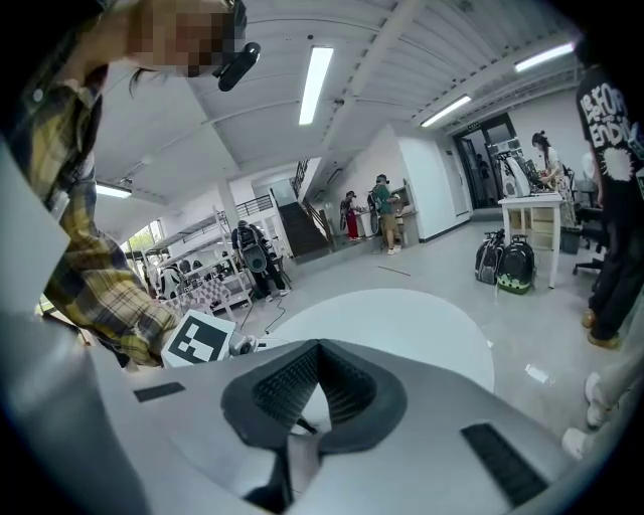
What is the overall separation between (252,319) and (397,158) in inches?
162.01

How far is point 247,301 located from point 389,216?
3391 millimetres

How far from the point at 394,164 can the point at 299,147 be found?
213.2cm

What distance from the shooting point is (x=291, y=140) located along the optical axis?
8.255 feet

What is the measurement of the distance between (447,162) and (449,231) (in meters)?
1.830

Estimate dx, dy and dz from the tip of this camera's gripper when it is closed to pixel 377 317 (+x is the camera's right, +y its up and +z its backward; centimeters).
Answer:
(16.2, -9.4, -29.1)

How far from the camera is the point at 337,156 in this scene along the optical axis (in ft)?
11.829

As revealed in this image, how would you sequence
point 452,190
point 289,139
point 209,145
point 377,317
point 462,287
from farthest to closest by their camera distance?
1. point 452,190
2. point 289,139
3. point 209,145
4. point 462,287
5. point 377,317

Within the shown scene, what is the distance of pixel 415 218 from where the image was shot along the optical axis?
9.653ft

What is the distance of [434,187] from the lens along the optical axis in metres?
2.816

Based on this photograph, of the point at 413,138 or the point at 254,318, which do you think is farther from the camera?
the point at 413,138

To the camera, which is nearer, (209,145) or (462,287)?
(462,287)

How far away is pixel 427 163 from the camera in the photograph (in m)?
2.693

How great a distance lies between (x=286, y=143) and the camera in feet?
8.419

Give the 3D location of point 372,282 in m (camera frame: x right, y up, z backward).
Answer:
(0.719, -0.251, -2.089)

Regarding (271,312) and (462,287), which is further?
(271,312)

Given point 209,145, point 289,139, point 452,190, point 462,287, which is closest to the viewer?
point 462,287

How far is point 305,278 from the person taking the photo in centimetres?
331.0

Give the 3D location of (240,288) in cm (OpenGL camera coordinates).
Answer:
(-178.8, -52.5, -313.0)

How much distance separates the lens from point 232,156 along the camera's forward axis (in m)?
2.324

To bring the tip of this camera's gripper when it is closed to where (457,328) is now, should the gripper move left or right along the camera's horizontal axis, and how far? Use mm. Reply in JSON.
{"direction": "right", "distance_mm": 274}

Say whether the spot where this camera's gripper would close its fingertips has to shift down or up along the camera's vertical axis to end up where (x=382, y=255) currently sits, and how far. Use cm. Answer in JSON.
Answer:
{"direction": "up", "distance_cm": 23.0}

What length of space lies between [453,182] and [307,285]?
14.548 feet

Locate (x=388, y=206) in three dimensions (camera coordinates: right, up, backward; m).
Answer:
(1.379, 1.190, -2.886)

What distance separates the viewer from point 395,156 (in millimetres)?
2703

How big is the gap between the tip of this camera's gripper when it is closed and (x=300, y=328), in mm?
364

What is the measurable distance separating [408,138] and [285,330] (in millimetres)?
4128
